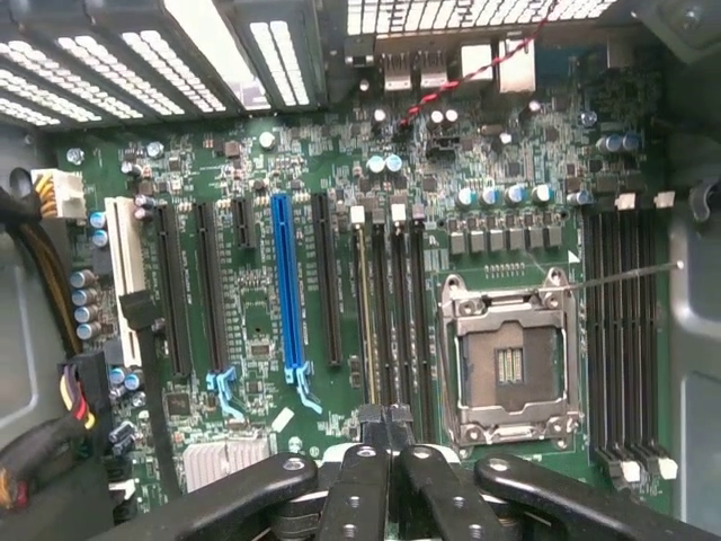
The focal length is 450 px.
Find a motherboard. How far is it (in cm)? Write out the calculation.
Pixel: (334, 262)
Opposite edges: (73, 296), (663, 279)
Span in pixels = sqrt((663 - 73)^2 + (296 - 279)^2) = 590 px
Real span: about 31.7 cm
Depth = focal length * real span / span in pixels = 450 * 31.7 / 590 = 24.2 cm
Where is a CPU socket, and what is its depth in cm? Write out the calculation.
Pixel: (509, 374)
Opposite edges: (507, 290), (511, 441)
Span in pixels = sqrt((511 - 507)^2 + (441 - 290)^2) = 151 px
Real span: about 8.4 cm
Depth = focal length * real span / span in pixels = 450 * 8.4 / 151 = 25.0 cm
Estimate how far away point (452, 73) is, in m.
0.227
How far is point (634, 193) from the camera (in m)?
0.235
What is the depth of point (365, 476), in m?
0.095
